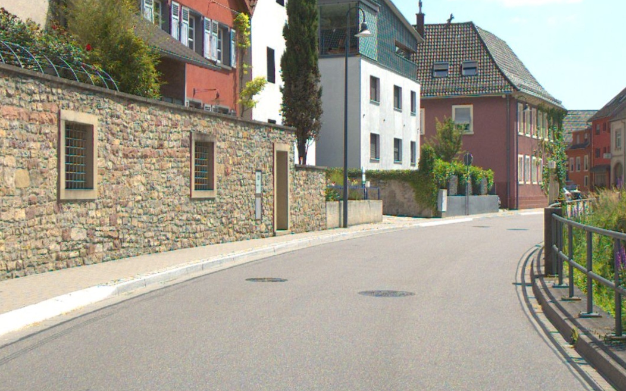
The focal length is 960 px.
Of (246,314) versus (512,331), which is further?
(246,314)

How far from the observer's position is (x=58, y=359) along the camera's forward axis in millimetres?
8506

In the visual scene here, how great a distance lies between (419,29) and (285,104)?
39.9 meters

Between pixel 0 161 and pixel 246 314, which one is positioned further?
pixel 0 161

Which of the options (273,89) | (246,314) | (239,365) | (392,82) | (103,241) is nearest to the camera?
(239,365)

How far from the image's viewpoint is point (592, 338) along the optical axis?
955cm

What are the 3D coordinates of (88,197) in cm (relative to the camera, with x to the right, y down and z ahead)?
(-383, 3, 1635)

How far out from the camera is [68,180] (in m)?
16.0

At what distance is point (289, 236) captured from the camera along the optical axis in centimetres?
2662

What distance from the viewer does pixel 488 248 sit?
25.1m

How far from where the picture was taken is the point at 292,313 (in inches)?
464

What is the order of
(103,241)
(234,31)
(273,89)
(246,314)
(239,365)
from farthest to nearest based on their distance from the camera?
(273,89)
(234,31)
(103,241)
(246,314)
(239,365)

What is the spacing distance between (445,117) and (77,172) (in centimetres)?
4934

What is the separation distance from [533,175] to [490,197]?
1357 cm

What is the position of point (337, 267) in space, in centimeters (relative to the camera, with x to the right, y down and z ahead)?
(47, 134, 1868)

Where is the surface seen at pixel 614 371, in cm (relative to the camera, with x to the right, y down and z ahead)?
(257, 144, 826)

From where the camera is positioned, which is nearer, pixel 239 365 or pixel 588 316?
pixel 239 365

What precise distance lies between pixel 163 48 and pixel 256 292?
28.3 ft

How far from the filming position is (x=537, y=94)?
226 feet

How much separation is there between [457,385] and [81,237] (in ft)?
32.6

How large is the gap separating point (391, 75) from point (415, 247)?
29485mm

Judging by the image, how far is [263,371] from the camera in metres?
8.06

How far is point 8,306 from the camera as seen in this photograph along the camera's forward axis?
11.4 meters
